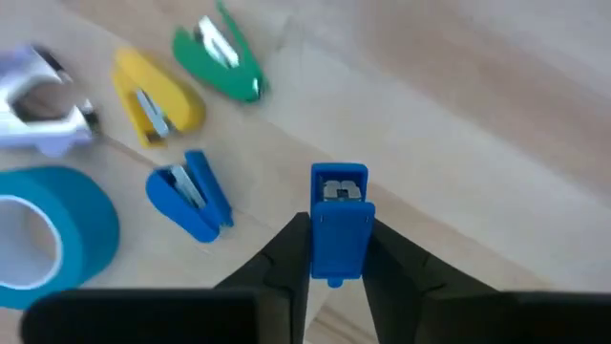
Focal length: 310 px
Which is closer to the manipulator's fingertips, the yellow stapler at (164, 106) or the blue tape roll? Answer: the yellow stapler
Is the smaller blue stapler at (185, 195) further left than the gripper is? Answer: yes
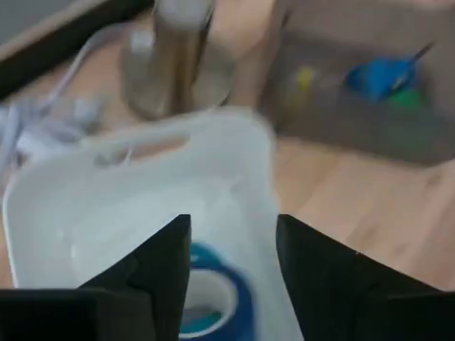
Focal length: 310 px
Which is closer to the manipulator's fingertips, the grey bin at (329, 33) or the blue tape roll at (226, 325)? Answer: the blue tape roll
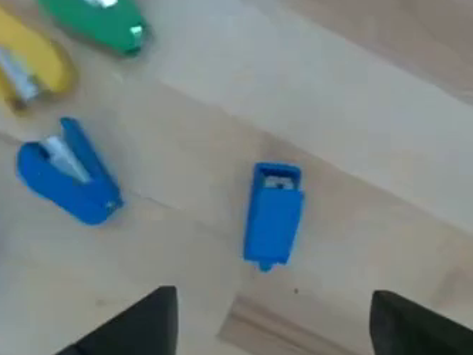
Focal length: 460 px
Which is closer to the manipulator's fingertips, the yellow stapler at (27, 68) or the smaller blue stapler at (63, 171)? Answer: the smaller blue stapler
